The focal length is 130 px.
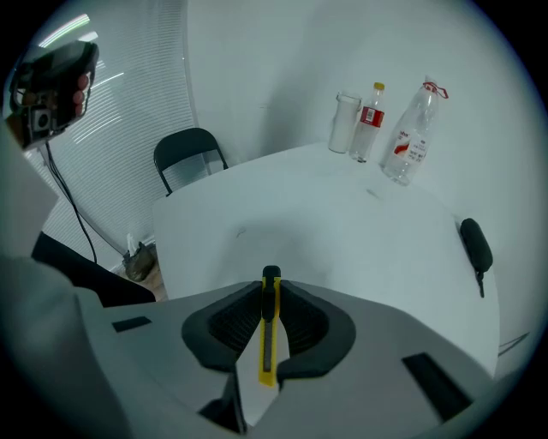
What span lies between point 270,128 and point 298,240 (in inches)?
27.09

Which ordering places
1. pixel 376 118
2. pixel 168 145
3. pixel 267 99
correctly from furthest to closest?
pixel 168 145, pixel 267 99, pixel 376 118

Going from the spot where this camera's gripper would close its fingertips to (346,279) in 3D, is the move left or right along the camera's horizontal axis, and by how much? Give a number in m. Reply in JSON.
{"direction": "right", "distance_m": 0.098}

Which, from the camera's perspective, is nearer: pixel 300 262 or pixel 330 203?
pixel 300 262

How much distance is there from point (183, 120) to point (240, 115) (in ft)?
1.320

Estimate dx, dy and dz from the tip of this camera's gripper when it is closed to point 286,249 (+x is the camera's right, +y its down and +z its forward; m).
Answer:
(0.023, -0.008, 0.066)

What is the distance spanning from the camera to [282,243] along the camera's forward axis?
0.589 ft

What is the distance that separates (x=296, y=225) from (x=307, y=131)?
510 mm

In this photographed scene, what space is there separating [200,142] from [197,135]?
60 mm

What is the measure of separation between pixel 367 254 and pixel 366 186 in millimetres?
189

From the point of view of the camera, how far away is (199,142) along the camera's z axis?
74.3 cm

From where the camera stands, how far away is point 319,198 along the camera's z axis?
23.9 cm

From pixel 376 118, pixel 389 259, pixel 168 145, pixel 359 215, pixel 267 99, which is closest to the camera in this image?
pixel 389 259

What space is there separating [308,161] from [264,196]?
0.626 ft

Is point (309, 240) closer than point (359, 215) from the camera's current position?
Yes

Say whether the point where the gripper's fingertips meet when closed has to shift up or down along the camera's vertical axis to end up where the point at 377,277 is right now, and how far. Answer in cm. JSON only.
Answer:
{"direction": "down", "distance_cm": 2.9}

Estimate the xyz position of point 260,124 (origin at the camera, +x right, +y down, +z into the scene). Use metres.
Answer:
(-0.080, -0.537, 0.661)

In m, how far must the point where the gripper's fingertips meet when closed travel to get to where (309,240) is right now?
0.096

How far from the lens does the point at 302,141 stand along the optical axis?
0.557m

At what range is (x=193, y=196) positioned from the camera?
247 millimetres

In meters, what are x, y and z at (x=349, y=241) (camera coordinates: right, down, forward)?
(0.114, 0.037, 0.178)

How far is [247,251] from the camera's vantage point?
17.1cm

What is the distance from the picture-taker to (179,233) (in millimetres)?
188

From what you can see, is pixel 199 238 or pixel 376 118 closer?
pixel 199 238

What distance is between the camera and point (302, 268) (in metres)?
0.155

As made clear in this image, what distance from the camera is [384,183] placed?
283mm

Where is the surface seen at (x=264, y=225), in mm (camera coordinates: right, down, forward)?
(-16, 14, 199)
